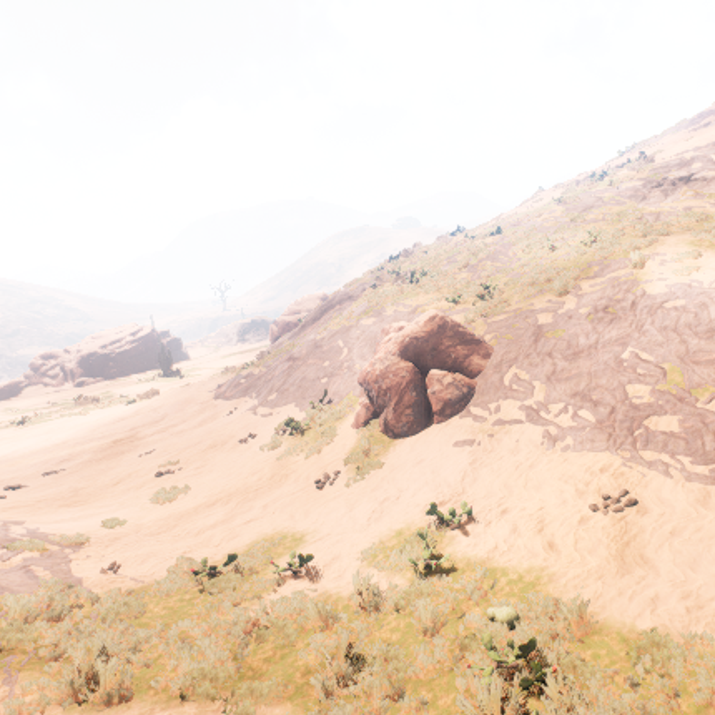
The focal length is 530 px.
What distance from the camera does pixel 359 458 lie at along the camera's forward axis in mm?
13741

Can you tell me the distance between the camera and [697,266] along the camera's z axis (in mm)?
12136

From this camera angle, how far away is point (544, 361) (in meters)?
13.1

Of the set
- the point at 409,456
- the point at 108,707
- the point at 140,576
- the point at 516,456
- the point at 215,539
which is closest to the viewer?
the point at 108,707

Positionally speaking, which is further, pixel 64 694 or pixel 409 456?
pixel 409 456

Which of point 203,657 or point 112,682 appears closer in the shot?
point 112,682

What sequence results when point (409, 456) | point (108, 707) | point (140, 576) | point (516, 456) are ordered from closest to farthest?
point (108, 707) → point (140, 576) → point (516, 456) → point (409, 456)

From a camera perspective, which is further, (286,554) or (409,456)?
(409,456)

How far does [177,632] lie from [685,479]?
8.10 m

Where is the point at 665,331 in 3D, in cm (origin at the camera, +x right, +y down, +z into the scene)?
(699, -58, 1122)

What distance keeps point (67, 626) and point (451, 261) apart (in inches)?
775

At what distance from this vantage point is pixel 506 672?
612 cm

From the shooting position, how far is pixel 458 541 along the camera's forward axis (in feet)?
30.1

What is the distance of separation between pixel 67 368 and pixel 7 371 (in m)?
31.5

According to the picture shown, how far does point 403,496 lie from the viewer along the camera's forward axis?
1130 centimetres

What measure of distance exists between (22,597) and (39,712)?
192cm

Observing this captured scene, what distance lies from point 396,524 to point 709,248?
439 inches

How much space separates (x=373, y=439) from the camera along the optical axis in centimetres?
1408

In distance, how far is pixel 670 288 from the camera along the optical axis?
12022mm

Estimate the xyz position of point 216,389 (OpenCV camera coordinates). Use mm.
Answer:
(-7344, 1622, 30249)

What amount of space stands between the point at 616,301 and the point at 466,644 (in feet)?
31.6

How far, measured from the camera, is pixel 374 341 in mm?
19898

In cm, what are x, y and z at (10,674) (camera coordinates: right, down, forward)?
(-396, 365, 713)
